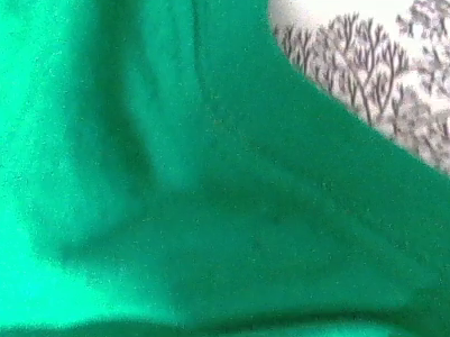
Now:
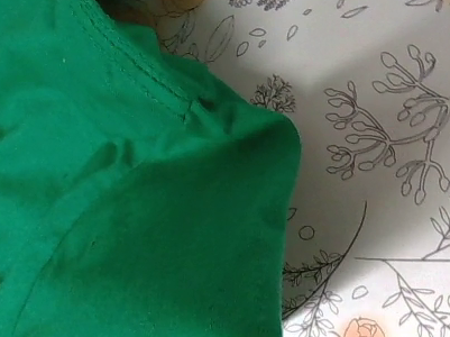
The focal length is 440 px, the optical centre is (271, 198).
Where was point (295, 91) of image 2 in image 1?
out of view
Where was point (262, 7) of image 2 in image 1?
out of view
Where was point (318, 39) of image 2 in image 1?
out of view
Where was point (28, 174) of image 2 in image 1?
out of view
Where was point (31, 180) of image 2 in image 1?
out of view
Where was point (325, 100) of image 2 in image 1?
out of view
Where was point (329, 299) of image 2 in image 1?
out of view
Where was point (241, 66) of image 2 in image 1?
out of view
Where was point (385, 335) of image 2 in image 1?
out of view
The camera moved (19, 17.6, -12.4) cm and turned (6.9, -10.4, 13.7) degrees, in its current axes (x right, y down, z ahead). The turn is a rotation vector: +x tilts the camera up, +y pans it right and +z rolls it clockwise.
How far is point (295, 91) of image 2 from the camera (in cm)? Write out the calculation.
Same point in image 1: out of view, so can't triangulate
Estimated depth ≈ 16.7 cm
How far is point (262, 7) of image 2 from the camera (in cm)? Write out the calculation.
Same point in image 1: out of view, so can't triangulate
Estimated depth ≈ 16.8 cm
